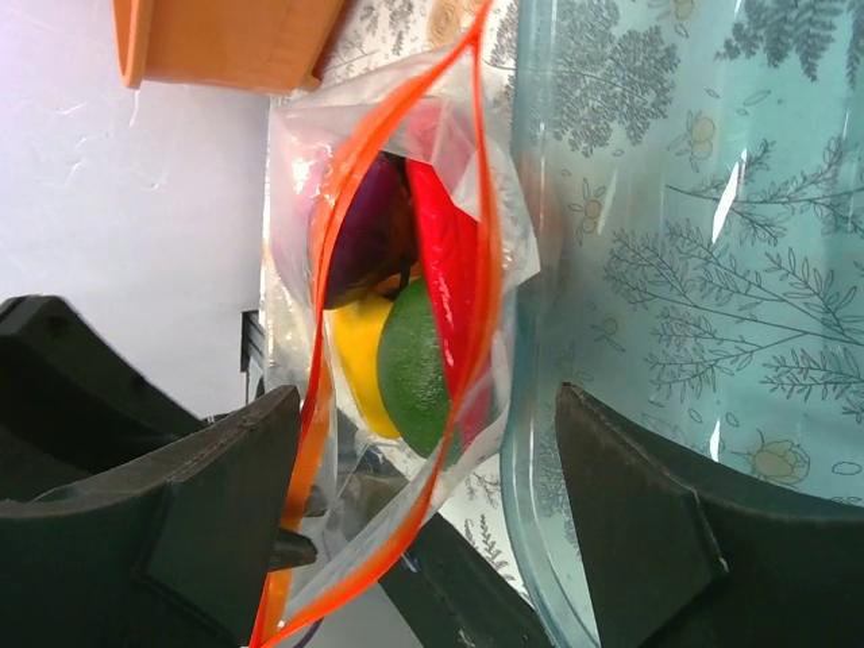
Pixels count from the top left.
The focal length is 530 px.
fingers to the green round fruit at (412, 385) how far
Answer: I estimate 75 millimetres.
